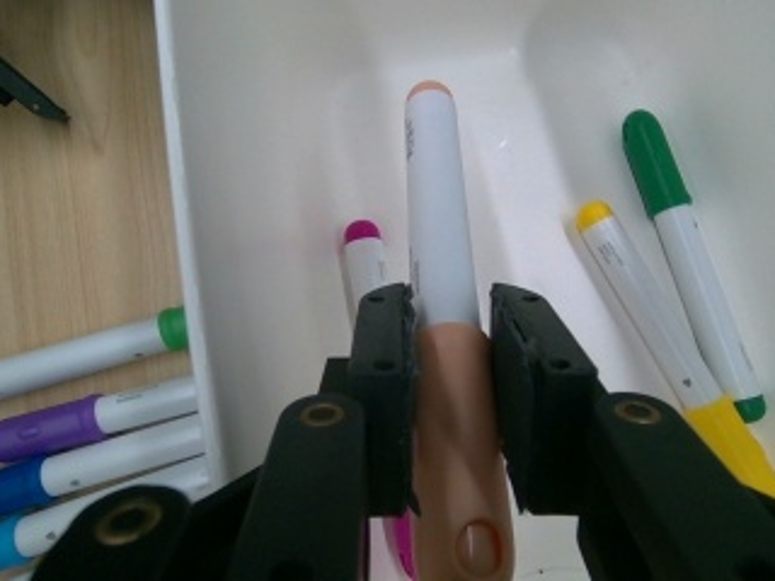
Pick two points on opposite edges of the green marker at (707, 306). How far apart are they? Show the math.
Physical span ≈ 13.1 cm
Endpoints: (633, 112), (751, 419)
Span in the image = sqrt((751 - 633)^2 + (419 - 112)^2) = 329 px
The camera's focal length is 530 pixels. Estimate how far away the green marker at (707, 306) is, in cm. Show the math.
Depth = focal length * physical span / span in the image = 530 * 13.1 / 329 = 21.1 cm
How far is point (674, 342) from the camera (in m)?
0.204
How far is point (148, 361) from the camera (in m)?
0.209
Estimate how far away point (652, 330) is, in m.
0.205
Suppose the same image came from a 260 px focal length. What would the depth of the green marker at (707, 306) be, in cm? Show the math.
Depth = focal length * physical span / span in the image = 260 * 13.1 / 329 = 10.4 cm
